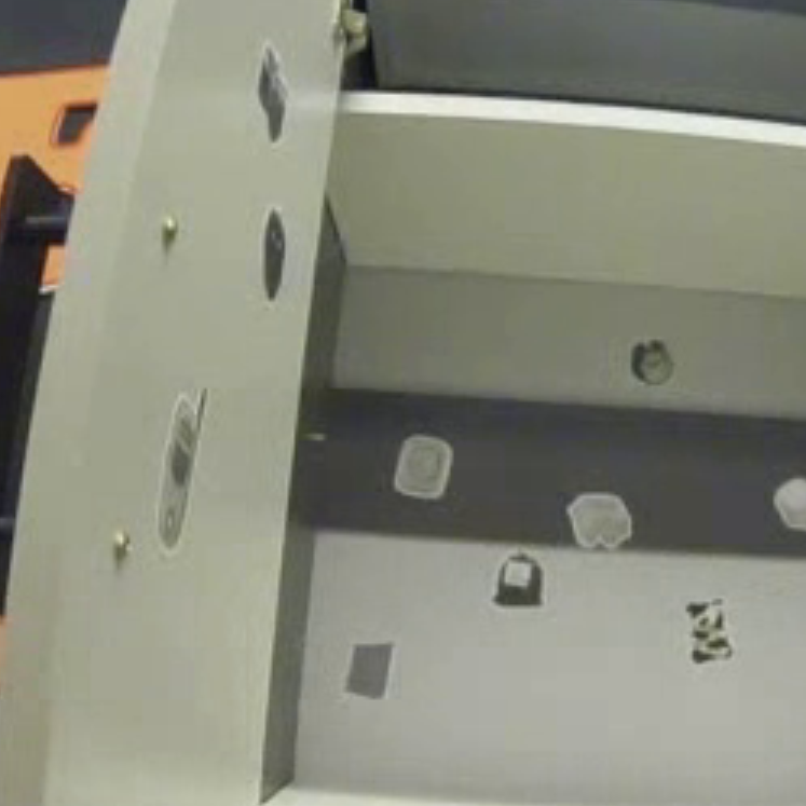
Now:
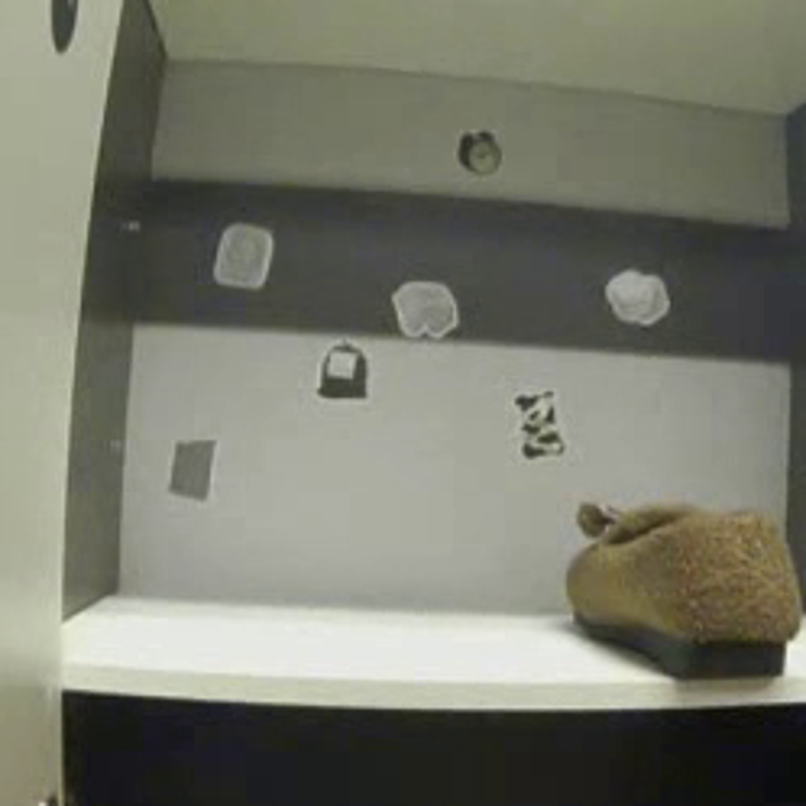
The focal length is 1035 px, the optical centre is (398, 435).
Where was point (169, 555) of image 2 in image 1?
[345, 750]
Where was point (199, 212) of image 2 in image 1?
[380, 422]
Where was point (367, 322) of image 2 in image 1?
[543, 532]
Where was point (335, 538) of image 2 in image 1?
[507, 736]
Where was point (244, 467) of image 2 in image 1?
[420, 669]
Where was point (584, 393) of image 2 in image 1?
[752, 599]
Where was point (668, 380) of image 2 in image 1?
out of view
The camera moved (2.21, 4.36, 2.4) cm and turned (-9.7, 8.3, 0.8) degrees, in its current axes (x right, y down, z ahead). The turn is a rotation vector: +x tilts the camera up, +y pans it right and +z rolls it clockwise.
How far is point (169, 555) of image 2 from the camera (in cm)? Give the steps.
Same point in image 1: (345, 750)
Lens distortion: too large to triangulate
Estimated depth ~ 82.4 cm
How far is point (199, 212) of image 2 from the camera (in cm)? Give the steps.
Same point in image 1: (380, 422)
Lens distortion: too large to triangulate
Estimated depth ~ 81.7 cm
